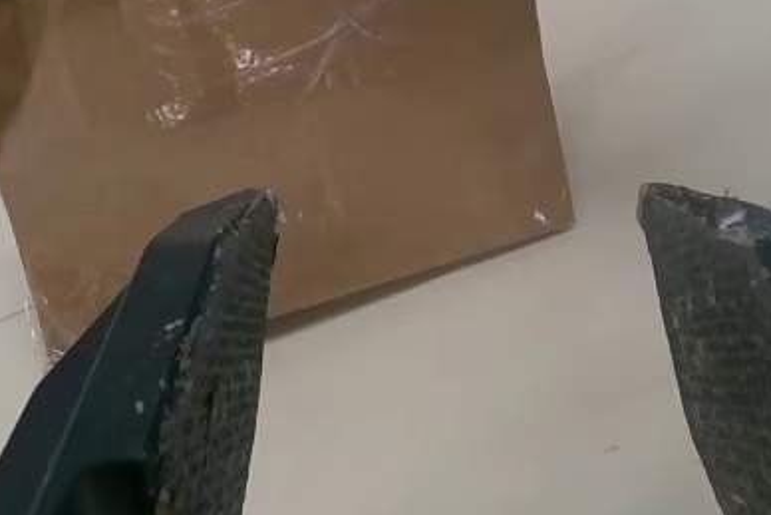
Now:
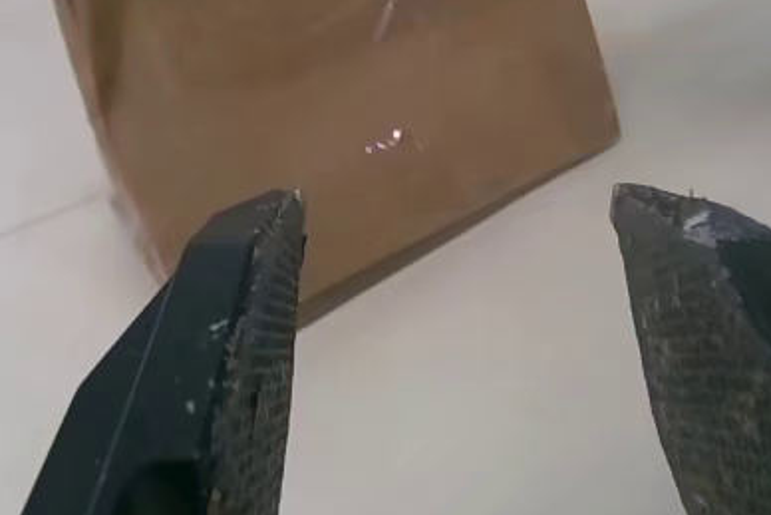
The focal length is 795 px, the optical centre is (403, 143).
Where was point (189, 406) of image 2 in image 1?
on the gripper
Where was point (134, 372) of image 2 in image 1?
on the gripper
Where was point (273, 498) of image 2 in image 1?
on the gripper
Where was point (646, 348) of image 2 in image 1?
on the gripper
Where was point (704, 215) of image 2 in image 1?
on the gripper
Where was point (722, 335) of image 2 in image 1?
on the gripper
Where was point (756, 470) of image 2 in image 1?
on the gripper
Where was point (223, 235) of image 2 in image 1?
on the gripper
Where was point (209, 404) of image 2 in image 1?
on the gripper
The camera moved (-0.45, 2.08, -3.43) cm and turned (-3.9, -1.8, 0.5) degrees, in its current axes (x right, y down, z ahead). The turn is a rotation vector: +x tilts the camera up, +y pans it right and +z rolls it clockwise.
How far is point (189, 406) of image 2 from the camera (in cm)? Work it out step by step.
Same point in image 1: it moves with the camera, so can't triangulate
Estimated depth: about 6.2 cm
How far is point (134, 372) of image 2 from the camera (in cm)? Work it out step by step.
Same point in image 1: it moves with the camera, so can't triangulate
Estimated depth: about 6.6 cm
